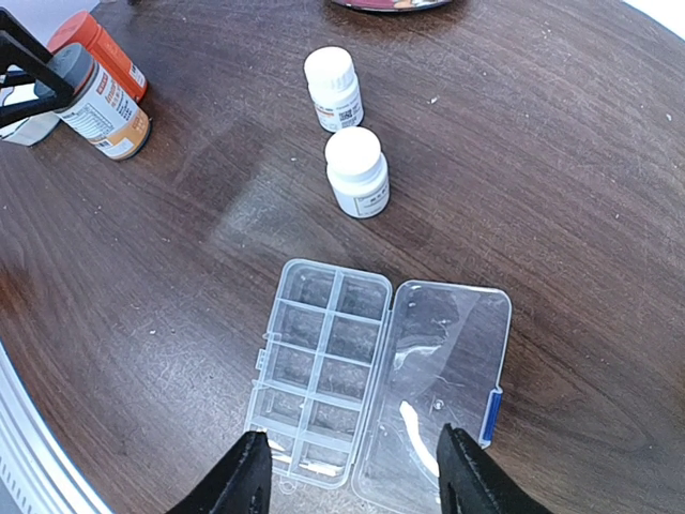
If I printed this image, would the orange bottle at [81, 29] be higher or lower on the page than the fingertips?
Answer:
Higher.
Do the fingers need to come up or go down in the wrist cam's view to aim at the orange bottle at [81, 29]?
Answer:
Up.
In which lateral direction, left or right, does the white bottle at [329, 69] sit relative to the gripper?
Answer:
Left.
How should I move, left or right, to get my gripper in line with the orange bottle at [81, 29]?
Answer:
Left.
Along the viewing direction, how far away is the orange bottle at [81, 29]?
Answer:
20.1cm.
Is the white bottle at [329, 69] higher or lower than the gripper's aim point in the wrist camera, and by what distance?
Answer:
10.9cm up.
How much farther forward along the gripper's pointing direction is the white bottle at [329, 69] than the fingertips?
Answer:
16.4cm.
